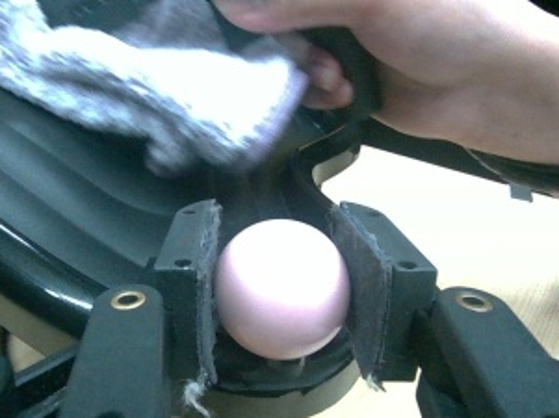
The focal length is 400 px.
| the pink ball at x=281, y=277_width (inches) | 1.2 |
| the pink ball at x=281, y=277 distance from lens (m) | 0.086 |
